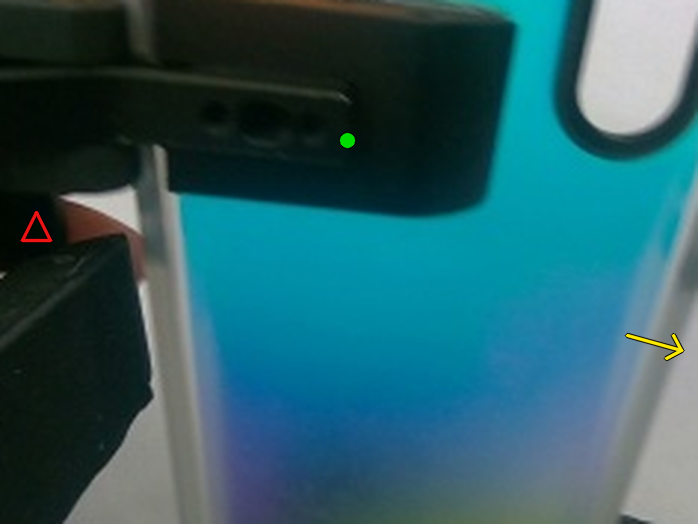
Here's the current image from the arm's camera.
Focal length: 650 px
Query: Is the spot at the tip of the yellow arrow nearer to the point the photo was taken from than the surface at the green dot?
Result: nope
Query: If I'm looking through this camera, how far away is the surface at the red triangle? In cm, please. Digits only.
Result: 9.7
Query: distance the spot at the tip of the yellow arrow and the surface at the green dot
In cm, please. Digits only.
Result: 17.1
